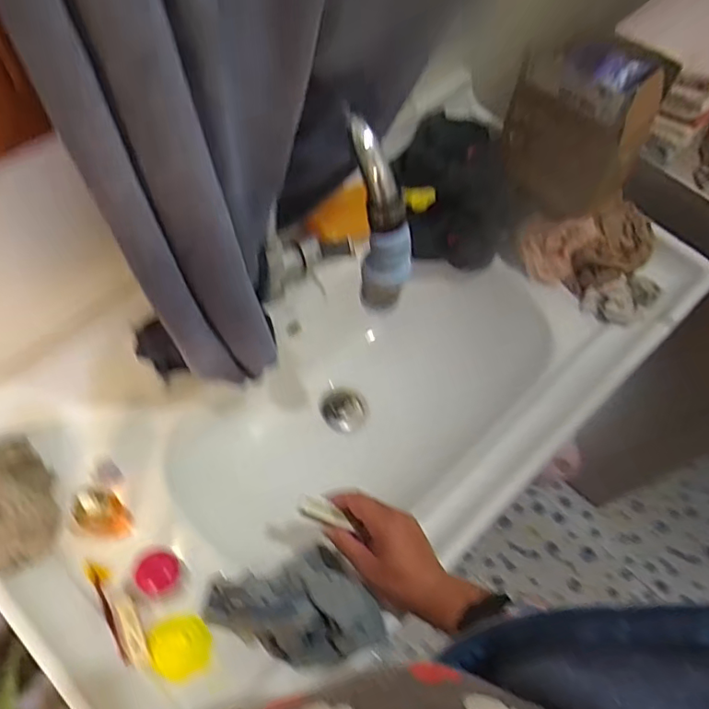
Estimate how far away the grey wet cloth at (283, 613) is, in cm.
54.4
